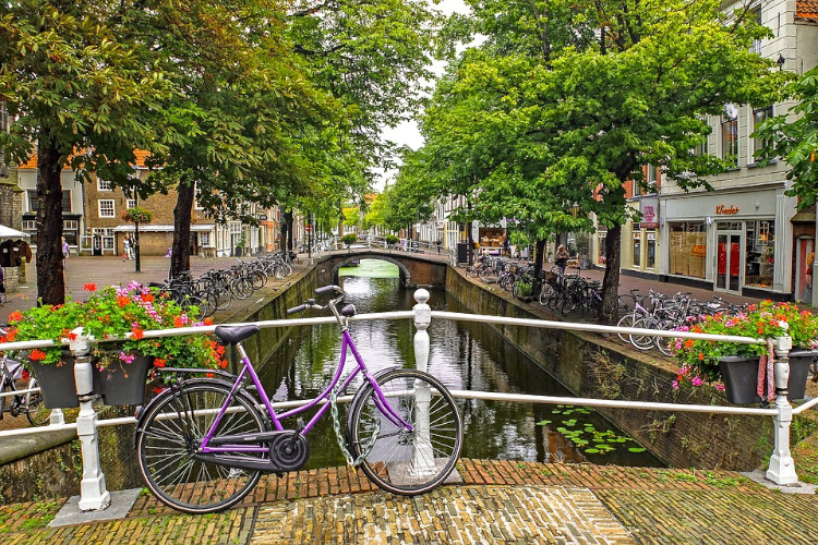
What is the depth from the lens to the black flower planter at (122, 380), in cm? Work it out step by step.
Opposite edges: (93, 366), (151, 366)
Real span parallel to the image plane ~ 33.6 cm
Span in pixels = 151 - 93 = 58 px
Focal length ~ 630 px
Distance from the camera = focal length * real span / span in pixels = 630 * 33.6 / 58 = 365.0 cm
